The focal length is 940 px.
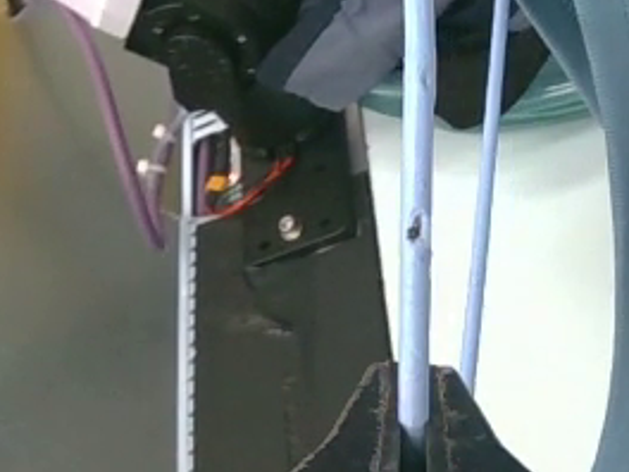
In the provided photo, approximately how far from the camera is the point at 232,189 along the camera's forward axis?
585 millimetres

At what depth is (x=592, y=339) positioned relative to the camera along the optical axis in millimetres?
426

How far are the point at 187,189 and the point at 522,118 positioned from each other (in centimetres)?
23.6

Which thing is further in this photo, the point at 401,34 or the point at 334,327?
the point at 334,327

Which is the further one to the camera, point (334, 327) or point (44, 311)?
point (44, 311)

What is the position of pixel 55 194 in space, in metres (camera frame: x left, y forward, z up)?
(0.178, 0.674, 0.028)

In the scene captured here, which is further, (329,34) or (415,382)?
(329,34)

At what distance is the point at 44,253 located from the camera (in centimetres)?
65.0

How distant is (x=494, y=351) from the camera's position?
449 mm

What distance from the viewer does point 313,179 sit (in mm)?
554

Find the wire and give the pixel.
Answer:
(415, 172)

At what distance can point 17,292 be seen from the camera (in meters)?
0.643

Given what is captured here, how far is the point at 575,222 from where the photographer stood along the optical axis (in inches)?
18.19

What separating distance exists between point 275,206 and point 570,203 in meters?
0.178

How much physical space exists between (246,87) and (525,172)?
0.156 m

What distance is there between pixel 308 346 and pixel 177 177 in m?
0.174

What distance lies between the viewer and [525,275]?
0.461m

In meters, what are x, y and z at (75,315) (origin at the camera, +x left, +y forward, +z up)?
(0.148, 0.603, -0.050)
